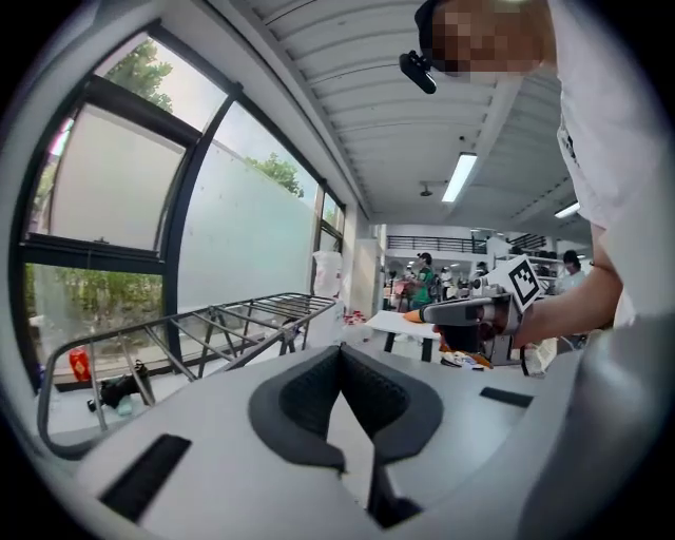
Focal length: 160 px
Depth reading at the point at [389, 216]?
3.62 m
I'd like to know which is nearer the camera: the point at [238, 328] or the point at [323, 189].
the point at [238, 328]
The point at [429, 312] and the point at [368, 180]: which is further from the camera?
the point at [368, 180]
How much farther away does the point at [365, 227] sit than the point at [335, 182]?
1.12 m
